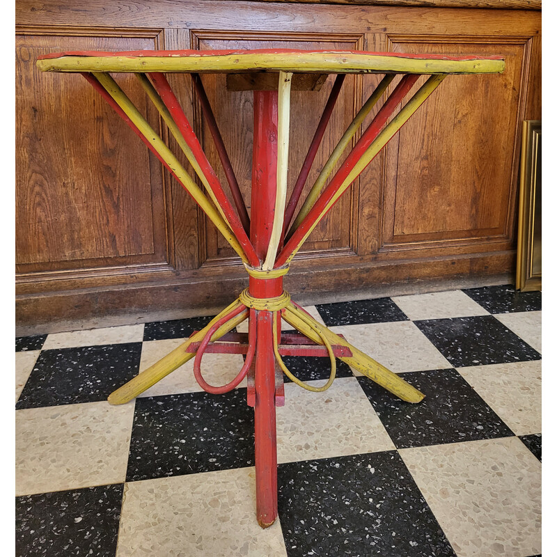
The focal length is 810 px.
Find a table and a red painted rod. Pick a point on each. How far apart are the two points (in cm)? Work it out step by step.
Table: pixel (267, 205), depth ≈ 145.7 cm
Red painted rod: pixel (348, 164), depth ≈ 135.0 cm
Offset in the image plane ≈ 15.0 cm
Depth offset = 145.7 − 135.0 = 10.7 cm
Straight-line distance = √(offset in the image plane² + depth offset²) = √(15.0² + 10.7²) = 18.4 cm
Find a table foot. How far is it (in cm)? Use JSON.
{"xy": [173, 358], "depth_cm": 165.1}
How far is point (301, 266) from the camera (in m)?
2.195
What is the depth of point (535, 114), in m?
2.228
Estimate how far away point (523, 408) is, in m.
1.693
